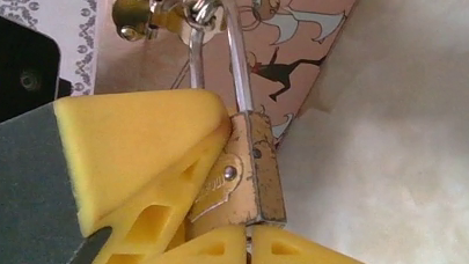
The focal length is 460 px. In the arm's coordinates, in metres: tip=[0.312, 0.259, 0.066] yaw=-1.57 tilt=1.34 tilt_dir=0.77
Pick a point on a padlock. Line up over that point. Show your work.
Padlock: at (240, 193)
Spot straight below the gripper: (245, 248)
Offset right in the image: about -0.004 m
Offset up in the image: about 0.011 m
Image right, in the arm's axes = (cos(yaw), sin(yaw)) = (cos(-1.57), sin(-1.57)) = (0.001, -1.000)
Image up, in the arm's axes = (-sin(yaw), cos(yaw)) = (1.000, 0.001)
Move = offset right * image right + offset up * image up = -0.004 * (0.001, -1.000) + 0.011 * (1.000, 0.001) = (0.011, 0.004) m
New position = tip + move = (0.312, 0.259) + (0.011, 0.004) = (0.323, 0.263) m
Length of the move = sqrt(0.011^2 + 0.004^2) = 0.012 m
Lined up already (within 0.02 m)? 0.012 < 0.02, so yes
